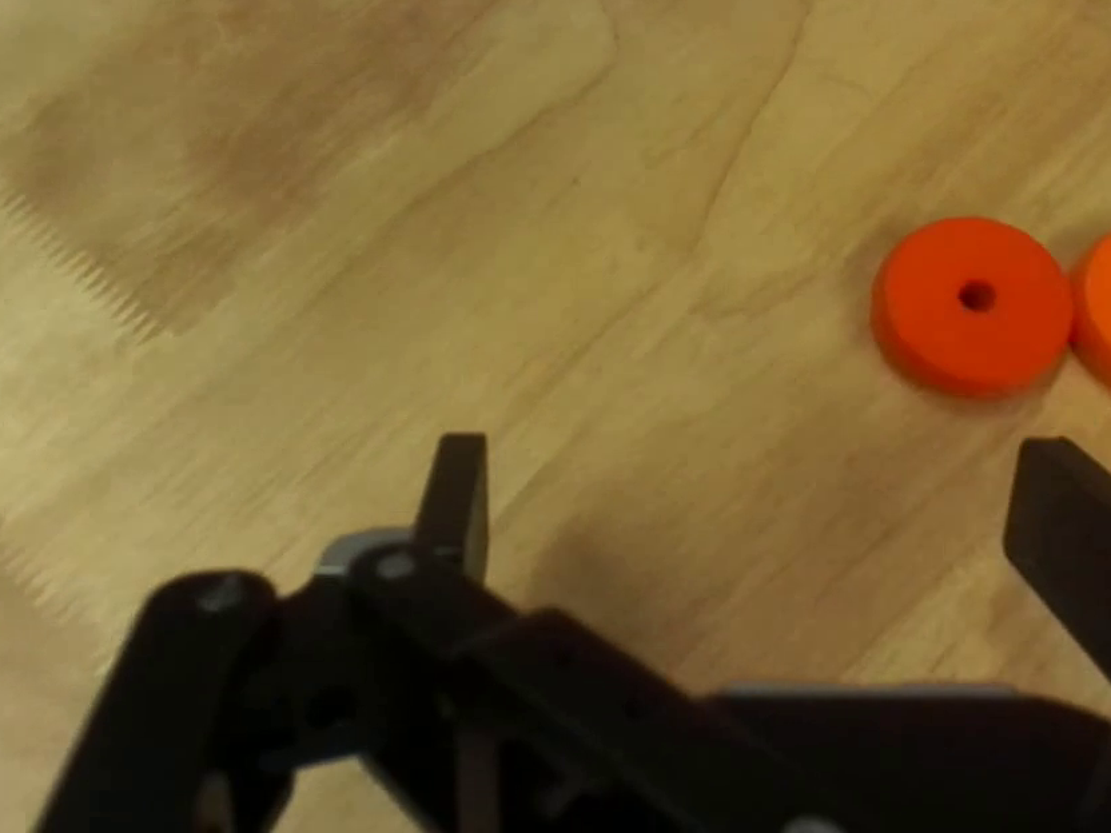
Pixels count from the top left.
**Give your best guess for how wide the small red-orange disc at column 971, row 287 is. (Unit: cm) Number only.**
3.7

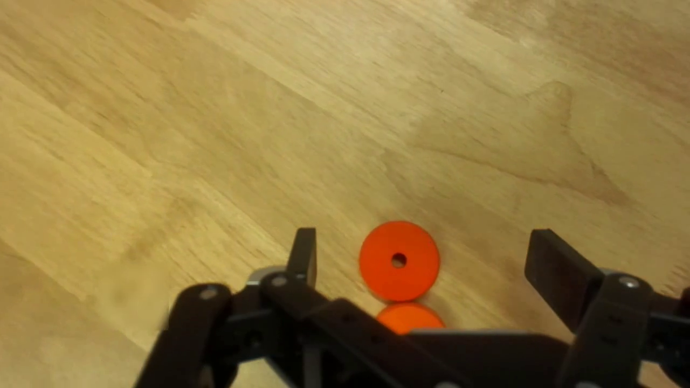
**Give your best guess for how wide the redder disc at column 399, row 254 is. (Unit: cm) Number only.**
3.6

